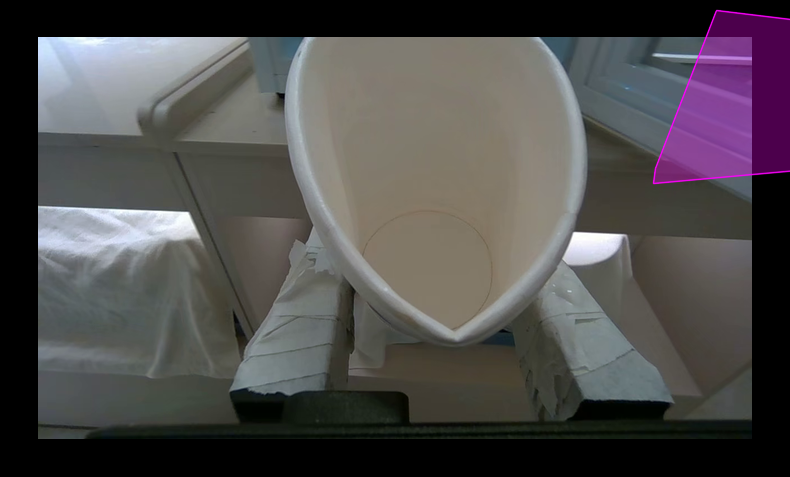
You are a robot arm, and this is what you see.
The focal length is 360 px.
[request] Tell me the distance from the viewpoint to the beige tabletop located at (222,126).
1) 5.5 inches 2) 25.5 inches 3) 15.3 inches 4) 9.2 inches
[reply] 3
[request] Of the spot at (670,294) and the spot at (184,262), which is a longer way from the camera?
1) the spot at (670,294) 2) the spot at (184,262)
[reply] 1
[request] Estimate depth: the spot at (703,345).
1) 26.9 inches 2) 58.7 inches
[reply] 1
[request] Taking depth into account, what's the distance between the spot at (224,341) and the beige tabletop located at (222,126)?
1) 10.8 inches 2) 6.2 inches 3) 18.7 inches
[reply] 3
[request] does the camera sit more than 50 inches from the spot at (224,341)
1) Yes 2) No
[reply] 2
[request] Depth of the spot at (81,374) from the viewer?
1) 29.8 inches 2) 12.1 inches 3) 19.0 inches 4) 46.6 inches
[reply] 1
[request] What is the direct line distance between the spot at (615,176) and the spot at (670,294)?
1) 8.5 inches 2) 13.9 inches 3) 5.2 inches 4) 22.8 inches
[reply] 4
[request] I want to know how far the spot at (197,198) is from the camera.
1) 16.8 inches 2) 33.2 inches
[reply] 1
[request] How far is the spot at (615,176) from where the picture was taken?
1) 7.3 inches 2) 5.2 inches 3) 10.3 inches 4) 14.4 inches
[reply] 4
